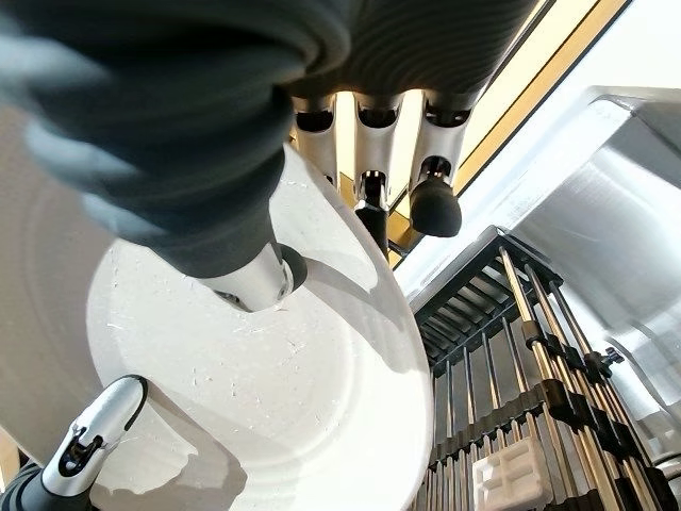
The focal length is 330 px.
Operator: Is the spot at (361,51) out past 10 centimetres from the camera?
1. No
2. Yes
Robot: 1
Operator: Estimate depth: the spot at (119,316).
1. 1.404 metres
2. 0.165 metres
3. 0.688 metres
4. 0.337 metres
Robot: 2
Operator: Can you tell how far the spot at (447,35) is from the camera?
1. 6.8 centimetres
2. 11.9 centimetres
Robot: 1
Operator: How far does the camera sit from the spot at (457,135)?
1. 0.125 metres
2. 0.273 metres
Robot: 1
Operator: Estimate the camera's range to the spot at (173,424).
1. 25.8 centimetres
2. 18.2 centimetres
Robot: 2
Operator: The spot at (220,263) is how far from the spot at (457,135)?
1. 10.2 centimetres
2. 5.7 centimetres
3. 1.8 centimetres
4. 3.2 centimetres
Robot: 1
